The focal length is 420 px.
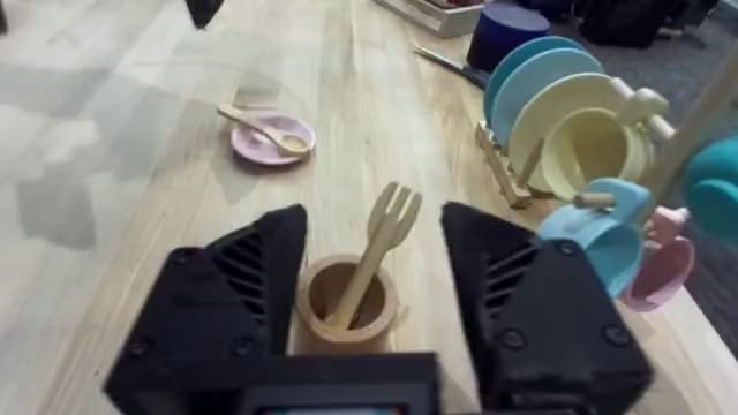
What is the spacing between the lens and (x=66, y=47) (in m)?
0.53

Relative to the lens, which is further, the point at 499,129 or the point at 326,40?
the point at 326,40

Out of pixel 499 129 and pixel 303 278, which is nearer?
pixel 303 278

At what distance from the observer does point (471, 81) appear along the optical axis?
0.59 m

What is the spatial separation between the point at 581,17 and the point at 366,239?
3571 millimetres

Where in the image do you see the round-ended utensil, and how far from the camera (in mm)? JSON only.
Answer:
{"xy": [264, 126], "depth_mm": 431}

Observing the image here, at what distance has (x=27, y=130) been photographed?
39.2 cm

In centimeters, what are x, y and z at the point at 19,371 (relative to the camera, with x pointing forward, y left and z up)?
(23.1, 19.5, -9.4)

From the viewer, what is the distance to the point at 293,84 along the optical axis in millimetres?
539

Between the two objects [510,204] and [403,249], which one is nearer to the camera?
[403,249]

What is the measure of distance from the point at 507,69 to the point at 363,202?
18.7 cm

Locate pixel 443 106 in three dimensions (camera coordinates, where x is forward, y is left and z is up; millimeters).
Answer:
(548, -90, 123)

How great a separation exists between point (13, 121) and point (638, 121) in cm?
51.3

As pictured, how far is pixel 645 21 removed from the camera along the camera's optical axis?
9.647 feet

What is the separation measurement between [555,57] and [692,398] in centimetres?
27.5

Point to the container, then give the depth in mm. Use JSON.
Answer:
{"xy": [316, 284], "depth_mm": 239}

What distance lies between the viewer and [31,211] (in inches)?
12.54

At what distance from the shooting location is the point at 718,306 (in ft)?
4.81

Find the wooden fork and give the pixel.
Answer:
(382, 244)

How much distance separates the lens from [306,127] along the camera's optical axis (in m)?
0.44
